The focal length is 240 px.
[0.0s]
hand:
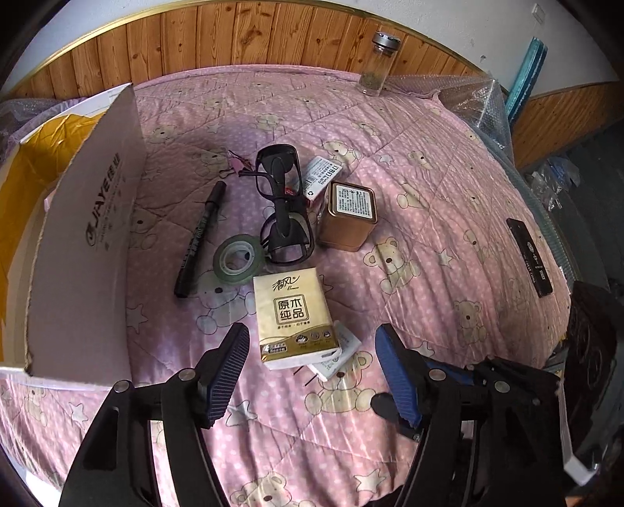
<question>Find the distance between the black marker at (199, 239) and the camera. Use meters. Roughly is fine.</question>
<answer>0.21 m.</answer>
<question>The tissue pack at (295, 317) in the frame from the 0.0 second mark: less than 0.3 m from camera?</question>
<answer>Yes.</answer>
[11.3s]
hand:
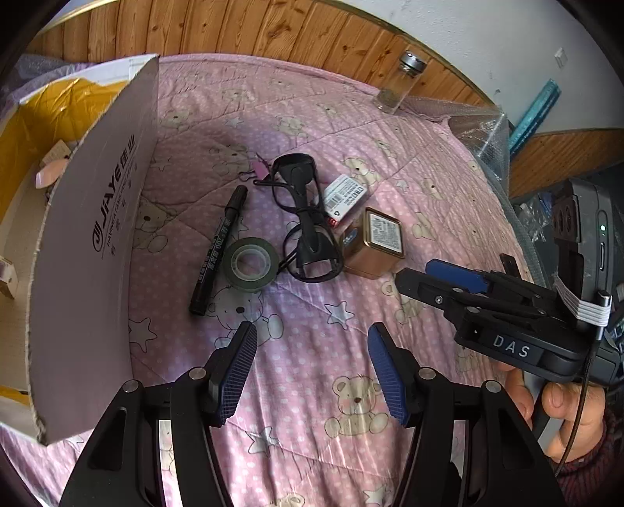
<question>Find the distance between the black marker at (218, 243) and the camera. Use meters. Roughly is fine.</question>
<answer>0.19 m.</answer>
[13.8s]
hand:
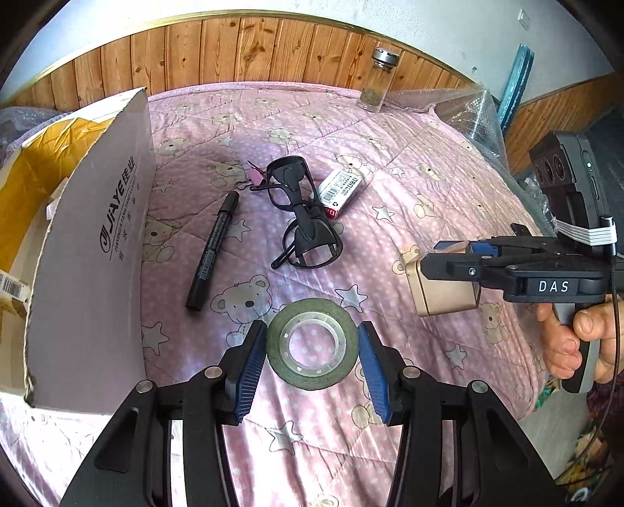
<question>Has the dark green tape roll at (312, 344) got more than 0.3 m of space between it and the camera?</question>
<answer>No.</answer>
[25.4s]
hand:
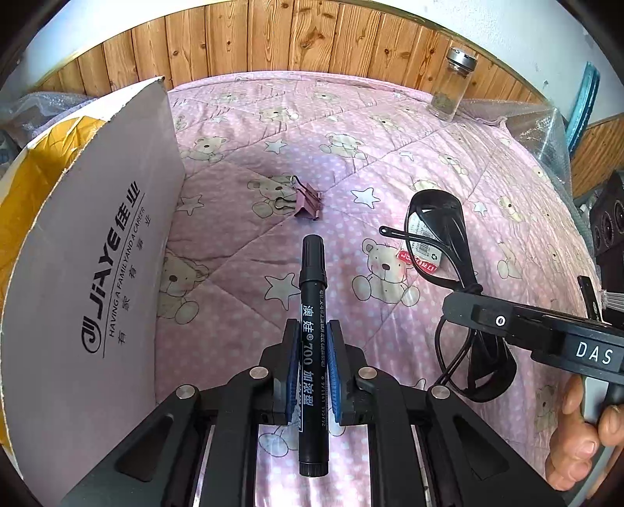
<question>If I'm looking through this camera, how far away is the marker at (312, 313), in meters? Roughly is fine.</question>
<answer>0.12 m.</answer>
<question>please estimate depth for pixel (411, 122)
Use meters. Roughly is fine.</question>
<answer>0.36 m.</answer>
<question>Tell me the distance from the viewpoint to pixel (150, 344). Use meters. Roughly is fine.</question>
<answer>0.13 m.</answer>
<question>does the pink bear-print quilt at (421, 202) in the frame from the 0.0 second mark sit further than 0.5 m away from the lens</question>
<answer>No.</answer>
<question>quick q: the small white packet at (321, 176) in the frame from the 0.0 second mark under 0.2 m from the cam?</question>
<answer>No.</answer>
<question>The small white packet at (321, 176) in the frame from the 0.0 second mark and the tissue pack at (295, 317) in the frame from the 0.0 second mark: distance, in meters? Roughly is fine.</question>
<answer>0.18 m.</answer>
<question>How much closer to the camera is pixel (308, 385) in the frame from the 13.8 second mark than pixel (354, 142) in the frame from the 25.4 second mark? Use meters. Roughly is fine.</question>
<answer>0.18 m.</answer>
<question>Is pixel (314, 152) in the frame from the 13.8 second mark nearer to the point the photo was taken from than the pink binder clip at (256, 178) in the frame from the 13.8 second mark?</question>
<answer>No.</answer>
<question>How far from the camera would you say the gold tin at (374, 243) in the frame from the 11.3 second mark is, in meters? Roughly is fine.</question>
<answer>0.20 m.</answer>
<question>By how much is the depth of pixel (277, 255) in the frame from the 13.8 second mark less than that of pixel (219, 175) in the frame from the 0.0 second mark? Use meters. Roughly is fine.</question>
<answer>0.04 m.</answer>
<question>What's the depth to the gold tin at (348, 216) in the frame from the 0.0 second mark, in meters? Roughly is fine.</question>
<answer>0.21 m.</answer>
